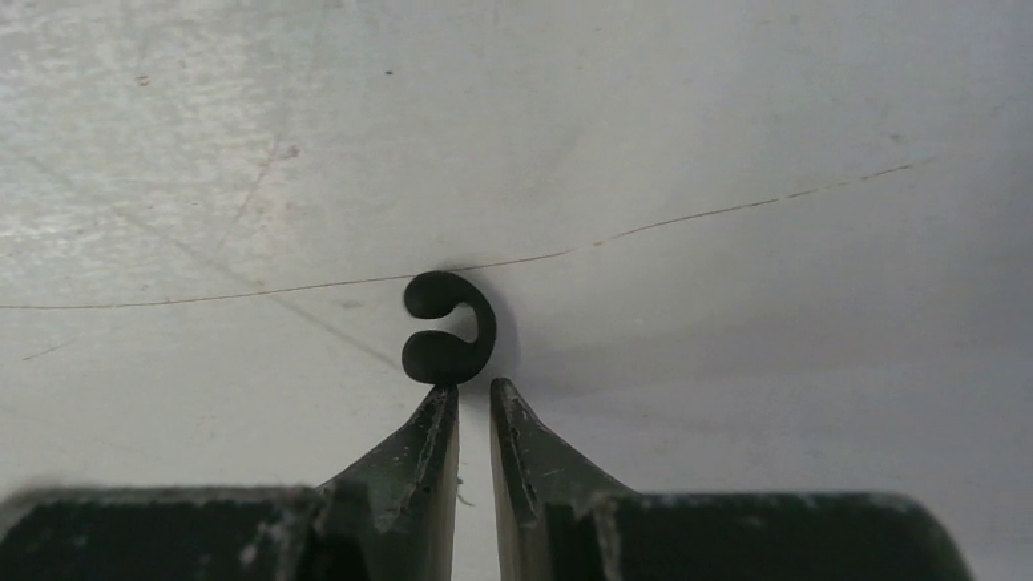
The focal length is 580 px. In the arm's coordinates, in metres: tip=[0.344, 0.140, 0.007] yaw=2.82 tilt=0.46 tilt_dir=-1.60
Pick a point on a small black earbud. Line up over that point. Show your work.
Small black earbud: pixel (443, 359)
Spot straight below the gripper: (473, 382)
Error right in the picture: about -0.005 m
Error up in the picture: about 0.010 m
Picture right, in the arm's axes = (cos(yaw), sin(yaw)) = (cos(2.82), sin(2.82)) = (-0.949, 0.316)
Picture up, in the arm's axes = (-sin(yaw), cos(yaw)) = (-0.316, -0.949)
Move = error right * picture right + error up * picture up = -0.005 * (-0.949, 0.316) + 0.010 * (-0.316, -0.949) = (0.002, -0.011) m
Goal = tip + move = (0.344, 0.140) + (0.002, -0.011) = (0.346, 0.129) m
Distance to move = sqrt(0.002^2 + (-0.011)^2) = 0.011 m
Lined up before moving (within 0.02 m)? 0.011 < 0.02, so yes
